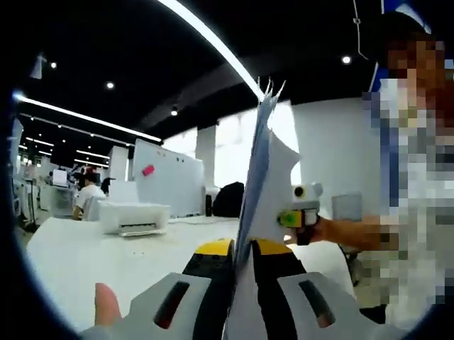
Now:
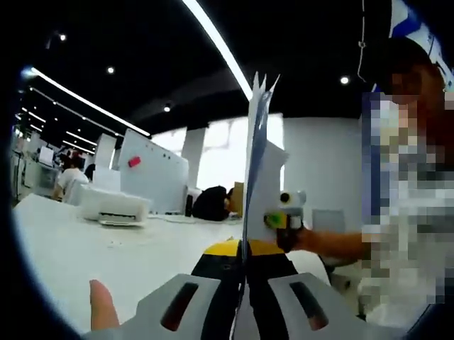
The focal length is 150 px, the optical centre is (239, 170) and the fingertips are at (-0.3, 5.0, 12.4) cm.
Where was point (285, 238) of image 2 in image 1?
[302, 233]
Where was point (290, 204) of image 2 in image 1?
[305, 198]
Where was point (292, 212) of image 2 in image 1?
[307, 206]
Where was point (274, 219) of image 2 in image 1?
[287, 219]
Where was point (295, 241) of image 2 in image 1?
[313, 234]
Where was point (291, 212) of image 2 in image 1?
[306, 206]
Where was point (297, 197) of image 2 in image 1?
[312, 190]
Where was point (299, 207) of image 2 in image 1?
[315, 199]
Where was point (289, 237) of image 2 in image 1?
[306, 232]
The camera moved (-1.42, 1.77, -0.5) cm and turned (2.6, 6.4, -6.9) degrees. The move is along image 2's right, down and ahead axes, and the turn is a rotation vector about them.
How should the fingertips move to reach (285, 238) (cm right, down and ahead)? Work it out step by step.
In image 1: (302, 233)
Lens distortion: too large to triangulate
Depth by eye ≈ 28.4 cm
Right of the camera ≈ 9.8 cm
Down from the camera ≈ 14.3 cm
From the fingertips = (right, down, depth) − fingertips = (9.8, 14.3, 28.4) − (-0.3, 5.0, 12.4) = (10.1, 9.3, 16.0) cm
Between the fingers? no
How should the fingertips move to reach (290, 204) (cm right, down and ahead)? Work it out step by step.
In image 1: (305, 198)
Lens distortion: small
Corrected for the turn = (305, 198) rotated by (-2.6, -6.4, 6.9) degrees = (282, 210)
Parallax in x = 282 − 290 = -8 px, too small to triangulate
Depth by eye ≈ 31.1 cm
Right of the camera ≈ 11.2 cm
Down from the camera ≈ 7.4 cm
From the fingertips = (right, down, depth) − fingertips = (11.2, 7.4, 31.1) − (-0.3, 5.0, 12.4) = (11.5, 2.4, 18.7) cm
Between the fingers? no
